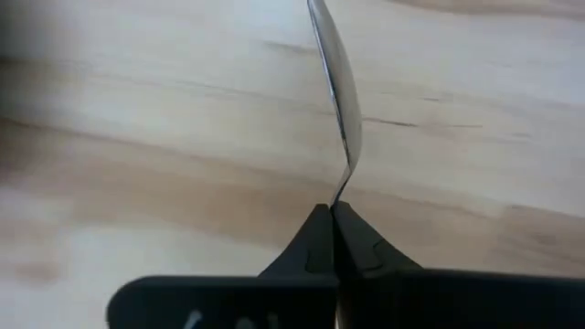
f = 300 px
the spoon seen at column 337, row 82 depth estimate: 13.1 cm.
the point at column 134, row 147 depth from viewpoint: 13.7 cm.
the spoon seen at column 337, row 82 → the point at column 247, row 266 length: 9.9 cm.
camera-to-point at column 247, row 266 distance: 14.9 cm.
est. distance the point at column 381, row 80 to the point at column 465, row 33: 4.1 cm.
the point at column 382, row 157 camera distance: 13.8 cm.
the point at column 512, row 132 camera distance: 13.6 cm.
